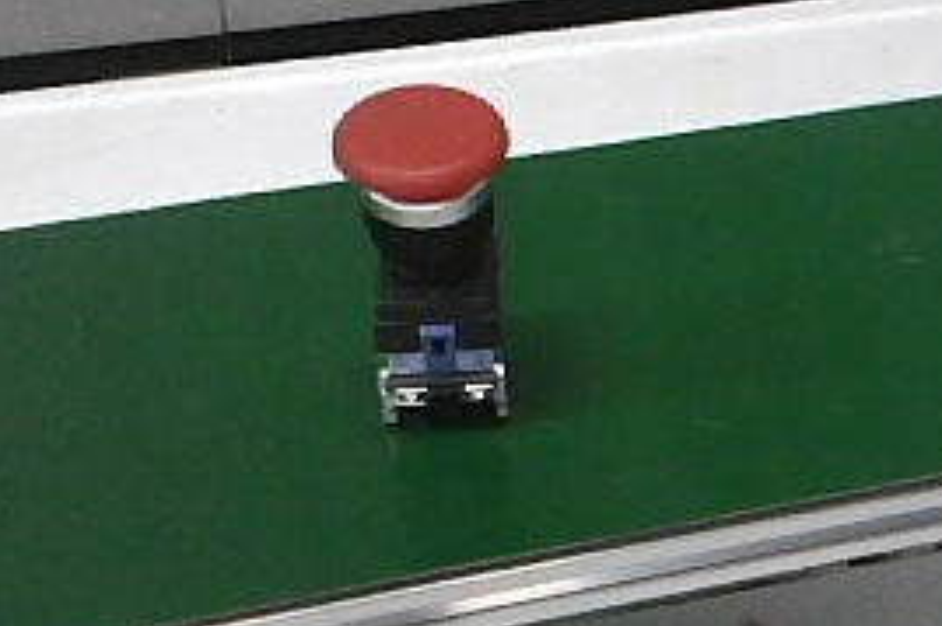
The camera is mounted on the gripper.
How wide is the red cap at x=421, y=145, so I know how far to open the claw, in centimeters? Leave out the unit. 3.6
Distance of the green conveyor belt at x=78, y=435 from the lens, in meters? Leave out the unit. 0.402
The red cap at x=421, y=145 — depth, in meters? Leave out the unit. 0.360
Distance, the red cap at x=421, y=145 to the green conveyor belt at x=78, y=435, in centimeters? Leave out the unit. 11.5
